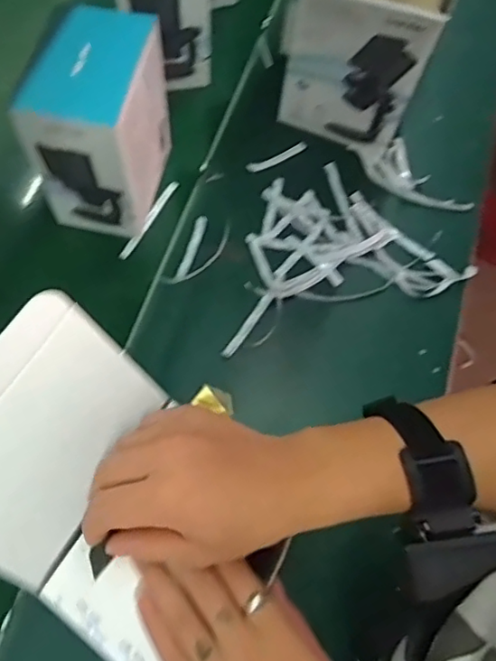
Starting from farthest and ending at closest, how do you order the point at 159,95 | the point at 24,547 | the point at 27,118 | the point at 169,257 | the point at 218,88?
the point at 218,88
the point at 169,257
the point at 159,95
the point at 27,118
the point at 24,547

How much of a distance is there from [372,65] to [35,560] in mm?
599

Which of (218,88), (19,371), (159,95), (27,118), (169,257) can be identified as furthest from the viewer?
(218,88)

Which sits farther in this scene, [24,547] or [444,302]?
[444,302]

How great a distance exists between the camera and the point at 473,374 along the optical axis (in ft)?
5.072

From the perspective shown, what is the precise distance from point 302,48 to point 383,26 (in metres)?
0.102

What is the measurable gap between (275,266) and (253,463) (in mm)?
430

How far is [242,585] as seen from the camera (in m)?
0.391

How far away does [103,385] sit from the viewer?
39.1cm

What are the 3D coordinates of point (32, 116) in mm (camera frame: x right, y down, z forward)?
(-210, -209, 529)

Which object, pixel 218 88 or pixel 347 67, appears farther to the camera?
pixel 218 88

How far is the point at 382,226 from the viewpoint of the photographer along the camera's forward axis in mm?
751

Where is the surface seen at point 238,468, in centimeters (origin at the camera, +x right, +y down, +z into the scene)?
(-0.7, 7.5, 35.1)

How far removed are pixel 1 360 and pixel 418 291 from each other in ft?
1.735

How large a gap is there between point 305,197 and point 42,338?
0.499 m

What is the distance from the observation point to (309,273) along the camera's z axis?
72.5 cm

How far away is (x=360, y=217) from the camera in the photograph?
766mm

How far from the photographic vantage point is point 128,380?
0.403 metres

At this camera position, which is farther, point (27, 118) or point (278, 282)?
point (278, 282)

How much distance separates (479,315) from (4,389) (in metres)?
1.735

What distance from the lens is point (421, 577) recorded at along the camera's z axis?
367 millimetres

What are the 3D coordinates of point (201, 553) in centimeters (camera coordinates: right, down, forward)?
(-2.9, 12.3, 35.6)

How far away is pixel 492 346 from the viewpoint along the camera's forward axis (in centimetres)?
189.7
